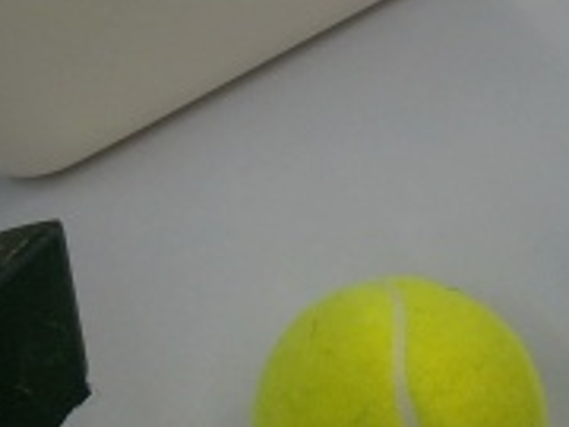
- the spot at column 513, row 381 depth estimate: 135 mm
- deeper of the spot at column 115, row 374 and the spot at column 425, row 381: the spot at column 115, row 374
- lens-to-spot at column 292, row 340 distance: 149 mm
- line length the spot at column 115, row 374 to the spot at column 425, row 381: 117 mm
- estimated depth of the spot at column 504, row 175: 235 mm
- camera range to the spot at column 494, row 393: 130 mm
